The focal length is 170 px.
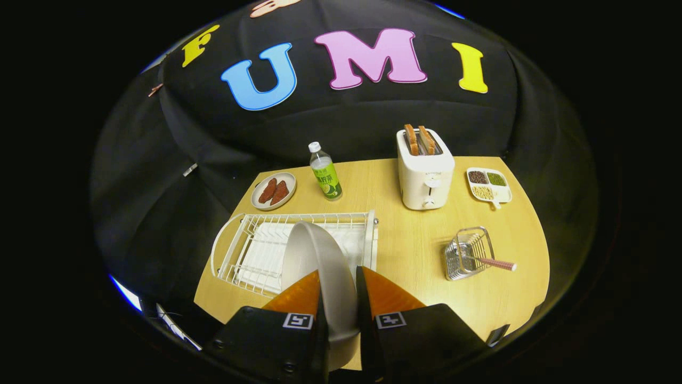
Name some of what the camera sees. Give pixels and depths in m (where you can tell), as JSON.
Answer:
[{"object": "white wire dish rack", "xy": [250, 250]}, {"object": "white toaster", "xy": [424, 176], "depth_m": 0.347}, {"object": "light wooden bench", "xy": [415, 245], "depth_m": 0.380}, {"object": "pale grey round plate", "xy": [319, 261]}, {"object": "small wire basket", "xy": [469, 253]}, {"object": "pinkish handle", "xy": [495, 263]}]

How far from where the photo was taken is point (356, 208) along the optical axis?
50.7 centimetres

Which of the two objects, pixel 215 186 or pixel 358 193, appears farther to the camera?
pixel 215 186

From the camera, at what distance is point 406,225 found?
42.8cm

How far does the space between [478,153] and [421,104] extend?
42.5 centimetres

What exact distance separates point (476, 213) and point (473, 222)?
3.9 centimetres

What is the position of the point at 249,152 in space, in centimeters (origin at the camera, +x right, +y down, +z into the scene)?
(-46.2, -25.6, 71.4)

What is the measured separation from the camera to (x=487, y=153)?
25.40 inches

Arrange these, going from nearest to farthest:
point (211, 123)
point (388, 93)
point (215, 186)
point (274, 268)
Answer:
point (274, 268)
point (388, 93)
point (211, 123)
point (215, 186)

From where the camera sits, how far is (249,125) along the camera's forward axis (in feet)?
1.94

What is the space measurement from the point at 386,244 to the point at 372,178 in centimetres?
27.5

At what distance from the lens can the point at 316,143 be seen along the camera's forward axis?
0.42 meters

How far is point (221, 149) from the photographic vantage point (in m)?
0.69

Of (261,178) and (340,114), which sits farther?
(261,178)

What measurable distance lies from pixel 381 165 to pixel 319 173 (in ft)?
0.91

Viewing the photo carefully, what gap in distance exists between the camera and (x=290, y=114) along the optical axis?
1.857 ft

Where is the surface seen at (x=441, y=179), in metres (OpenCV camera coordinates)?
(0.212, -0.050, 0.346)

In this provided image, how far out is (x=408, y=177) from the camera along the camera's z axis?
0.38 metres
